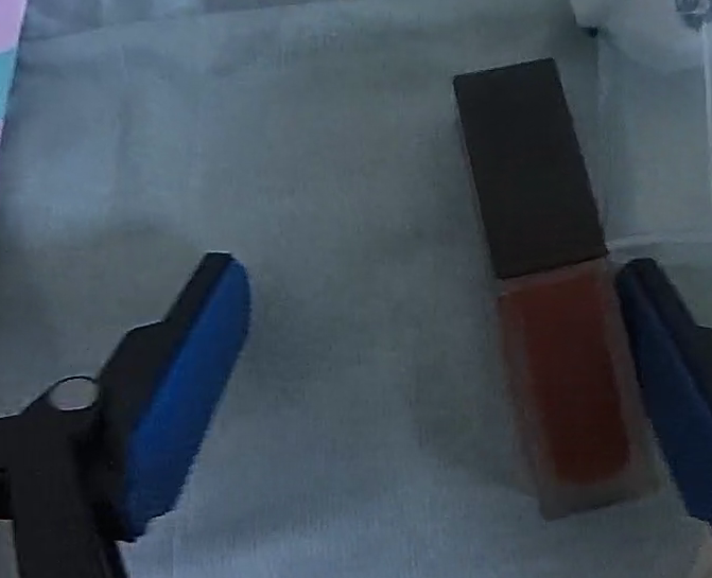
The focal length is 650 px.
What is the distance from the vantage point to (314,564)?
5.29 inches

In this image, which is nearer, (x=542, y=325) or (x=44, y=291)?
(x=542, y=325)

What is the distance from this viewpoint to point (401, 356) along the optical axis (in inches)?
5.48

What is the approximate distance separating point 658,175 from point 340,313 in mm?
75

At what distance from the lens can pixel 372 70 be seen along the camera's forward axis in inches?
5.85

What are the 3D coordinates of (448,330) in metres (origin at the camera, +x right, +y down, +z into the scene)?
(0.019, 0.009, 0.138)

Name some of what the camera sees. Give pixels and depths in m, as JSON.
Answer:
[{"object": "red lip-gloss tube", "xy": [548, 289], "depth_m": 0.110}]

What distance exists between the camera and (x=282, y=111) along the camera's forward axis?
15.2 cm

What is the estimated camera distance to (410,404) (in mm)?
138

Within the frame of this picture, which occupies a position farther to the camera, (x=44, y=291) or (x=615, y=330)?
(x=44, y=291)

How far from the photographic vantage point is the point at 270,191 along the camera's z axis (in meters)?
0.15

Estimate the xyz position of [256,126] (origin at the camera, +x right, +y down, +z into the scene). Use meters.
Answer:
(-0.024, -0.038, 0.152)

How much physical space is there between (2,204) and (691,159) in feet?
0.57

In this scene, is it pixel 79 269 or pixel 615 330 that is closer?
pixel 615 330

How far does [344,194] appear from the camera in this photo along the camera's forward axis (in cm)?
14.6

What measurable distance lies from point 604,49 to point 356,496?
11.5 centimetres

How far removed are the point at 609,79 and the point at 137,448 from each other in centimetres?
12.3

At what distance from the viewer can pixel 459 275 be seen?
0.455ft
